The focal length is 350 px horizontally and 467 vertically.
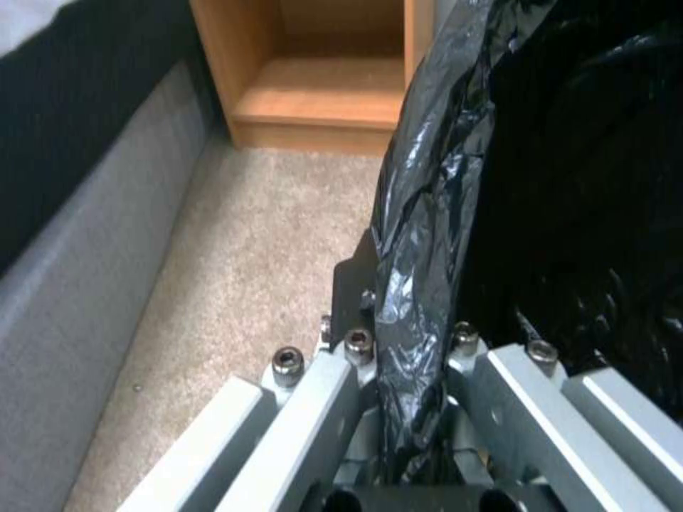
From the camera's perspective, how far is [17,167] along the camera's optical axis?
351 millimetres

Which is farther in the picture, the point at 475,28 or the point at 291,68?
the point at 291,68

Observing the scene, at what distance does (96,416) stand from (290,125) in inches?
19.11

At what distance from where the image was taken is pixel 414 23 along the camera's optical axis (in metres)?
0.527

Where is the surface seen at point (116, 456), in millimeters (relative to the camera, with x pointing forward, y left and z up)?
(429, 281, -184)

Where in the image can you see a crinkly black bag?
[426, 235]

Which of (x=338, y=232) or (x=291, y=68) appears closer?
(x=338, y=232)

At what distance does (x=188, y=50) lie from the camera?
64.6 cm

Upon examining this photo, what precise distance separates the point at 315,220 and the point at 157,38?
1.119 ft

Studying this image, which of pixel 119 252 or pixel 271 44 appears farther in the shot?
pixel 271 44

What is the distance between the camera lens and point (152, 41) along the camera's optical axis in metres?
0.549

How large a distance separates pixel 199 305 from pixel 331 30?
0.611 meters

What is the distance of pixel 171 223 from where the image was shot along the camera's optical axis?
62.6 cm

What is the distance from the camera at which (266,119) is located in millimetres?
701

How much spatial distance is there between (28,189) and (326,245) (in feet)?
1.229

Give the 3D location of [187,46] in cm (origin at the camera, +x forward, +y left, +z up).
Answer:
(64.1, 28.7, 30.0)

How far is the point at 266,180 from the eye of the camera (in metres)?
0.689

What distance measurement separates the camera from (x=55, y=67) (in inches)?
14.98
